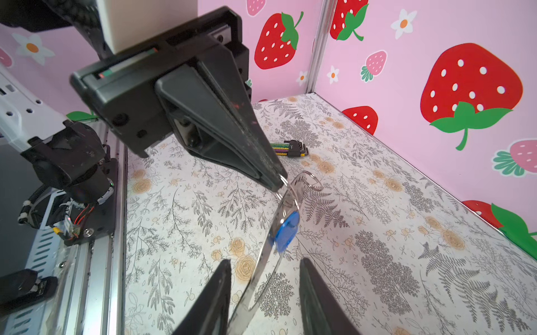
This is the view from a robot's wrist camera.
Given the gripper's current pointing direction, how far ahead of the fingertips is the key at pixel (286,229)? 23 mm.
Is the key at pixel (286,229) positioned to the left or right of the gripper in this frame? Right.
